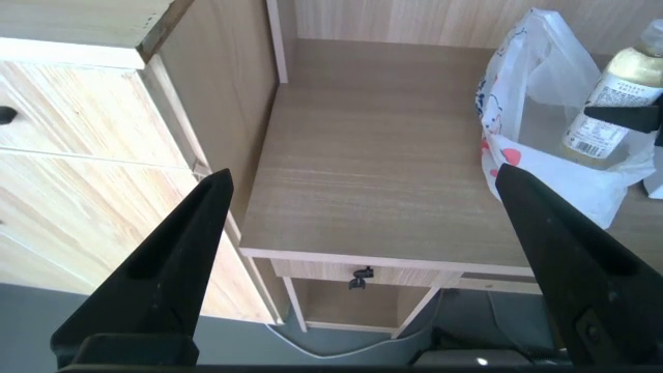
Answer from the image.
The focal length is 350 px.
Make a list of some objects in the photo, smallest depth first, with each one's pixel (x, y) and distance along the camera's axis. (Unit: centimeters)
1. wooden drawer cabinet: [122, 107], 30.3 cm
2. white plastic bag: [541, 77], 57.2 cm
3. wooden drawer cabinet: [316, 303], 97.5 cm

